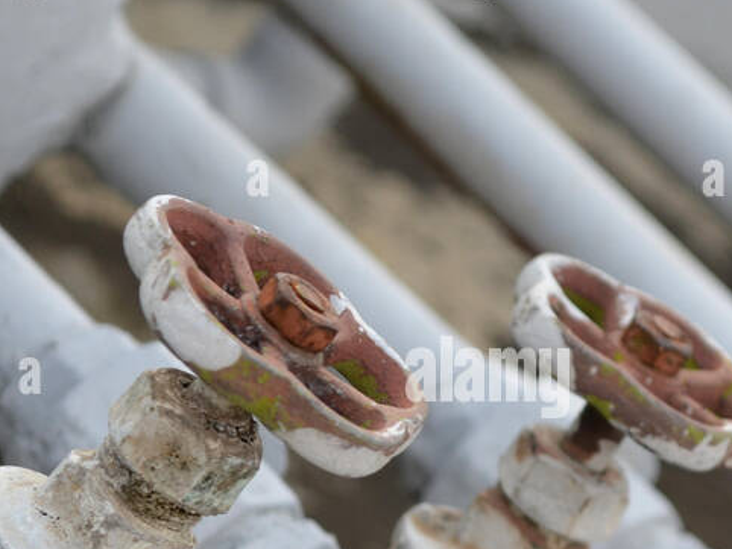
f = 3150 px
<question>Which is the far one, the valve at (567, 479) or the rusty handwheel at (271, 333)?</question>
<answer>the valve</answer>
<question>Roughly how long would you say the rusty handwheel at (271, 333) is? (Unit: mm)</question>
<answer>65 mm</answer>
